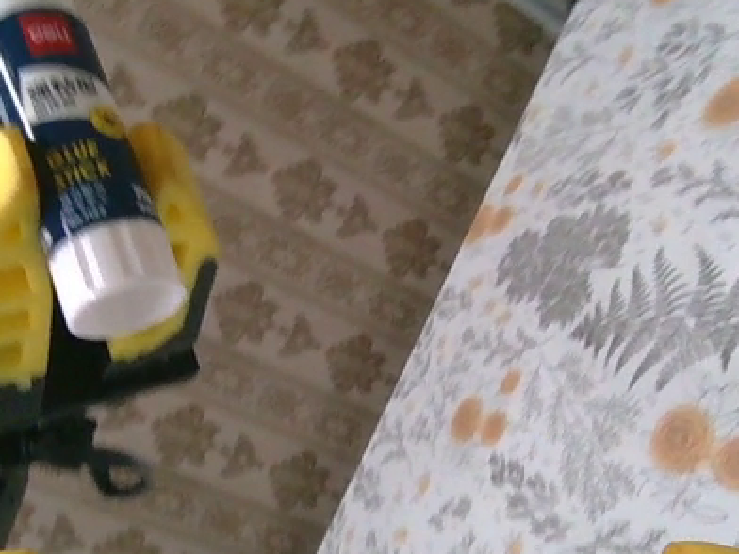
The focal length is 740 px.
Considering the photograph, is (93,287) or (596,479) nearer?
(93,287)

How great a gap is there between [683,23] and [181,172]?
21.64 inches

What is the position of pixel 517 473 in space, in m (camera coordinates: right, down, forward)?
(0.106, 0.141, 0.526)

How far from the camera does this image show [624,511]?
16.90 inches

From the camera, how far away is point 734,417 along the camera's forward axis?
15.57 inches

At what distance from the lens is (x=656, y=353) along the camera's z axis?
0.463m

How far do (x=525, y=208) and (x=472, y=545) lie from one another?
1.010 ft

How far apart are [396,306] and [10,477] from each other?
0.563 m

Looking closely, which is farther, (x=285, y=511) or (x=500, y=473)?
(x=285, y=511)

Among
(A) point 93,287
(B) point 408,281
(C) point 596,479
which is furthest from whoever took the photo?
(B) point 408,281

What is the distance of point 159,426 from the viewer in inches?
29.05

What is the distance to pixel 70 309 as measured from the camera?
14.2cm

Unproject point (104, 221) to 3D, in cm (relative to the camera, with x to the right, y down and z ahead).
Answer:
(-5.2, -1.1, 14.3)

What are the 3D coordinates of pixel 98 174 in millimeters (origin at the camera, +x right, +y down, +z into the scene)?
(-55, -21, 147)

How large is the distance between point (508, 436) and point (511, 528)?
0.073 metres

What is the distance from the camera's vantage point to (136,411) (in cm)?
72.9

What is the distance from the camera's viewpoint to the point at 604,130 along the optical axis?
626mm

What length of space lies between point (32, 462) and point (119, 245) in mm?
144

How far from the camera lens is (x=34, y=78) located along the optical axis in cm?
15.3

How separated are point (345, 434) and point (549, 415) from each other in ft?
1.104

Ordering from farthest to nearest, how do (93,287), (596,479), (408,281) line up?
(408,281), (596,479), (93,287)

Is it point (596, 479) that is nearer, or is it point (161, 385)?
point (161, 385)

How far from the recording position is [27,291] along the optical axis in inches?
6.18
